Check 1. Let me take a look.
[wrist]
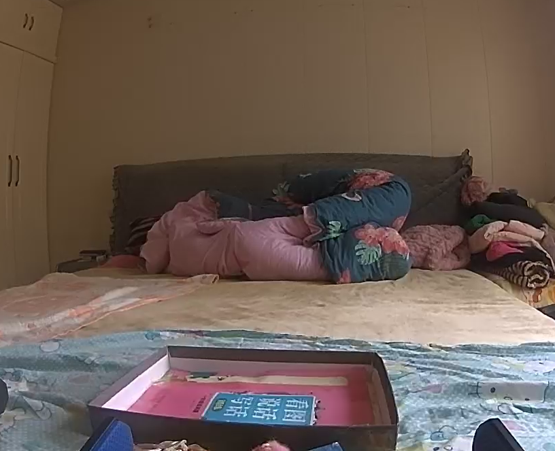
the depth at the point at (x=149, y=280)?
That's 1.58 m.
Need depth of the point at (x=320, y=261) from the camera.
1.49 m.
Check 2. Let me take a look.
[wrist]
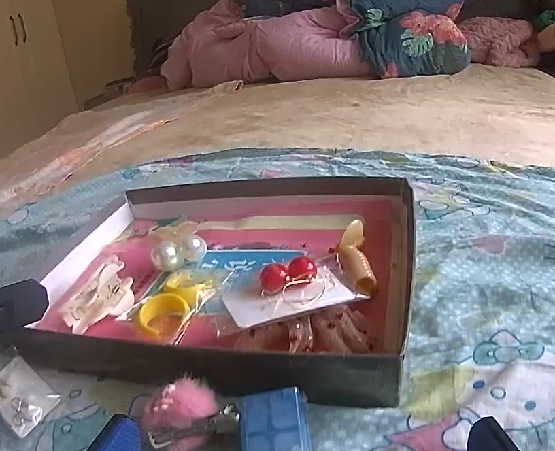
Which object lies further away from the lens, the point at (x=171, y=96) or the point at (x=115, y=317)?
The point at (x=171, y=96) is the farther one.
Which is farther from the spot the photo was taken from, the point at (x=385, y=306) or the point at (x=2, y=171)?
Probably the point at (x=2, y=171).
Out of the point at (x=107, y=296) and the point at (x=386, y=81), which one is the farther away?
The point at (x=386, y=81) sits farther back.
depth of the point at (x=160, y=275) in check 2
Around 0.34 m.
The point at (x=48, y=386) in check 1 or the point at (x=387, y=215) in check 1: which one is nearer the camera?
The point at (x=48, y=386) in check 1 is the nearer one.
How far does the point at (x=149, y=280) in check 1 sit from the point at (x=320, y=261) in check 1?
Estimated: 0.67 m.
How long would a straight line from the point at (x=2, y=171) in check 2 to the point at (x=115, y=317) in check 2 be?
~1.08 m
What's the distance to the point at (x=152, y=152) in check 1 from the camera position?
I'd say 2.72 m.
